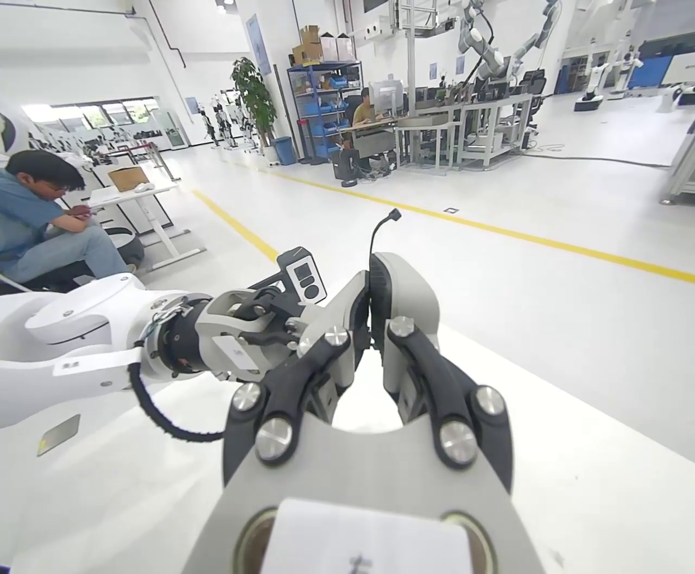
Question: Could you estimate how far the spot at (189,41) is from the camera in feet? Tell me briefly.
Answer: About 16.4 ft.

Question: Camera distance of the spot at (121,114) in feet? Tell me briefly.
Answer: About 16.2 ft.

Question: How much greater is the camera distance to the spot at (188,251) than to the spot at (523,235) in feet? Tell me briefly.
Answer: About 1.7 ft.

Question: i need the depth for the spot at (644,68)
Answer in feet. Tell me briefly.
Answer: The spot at (644,68) sits about 14.7 ft away.

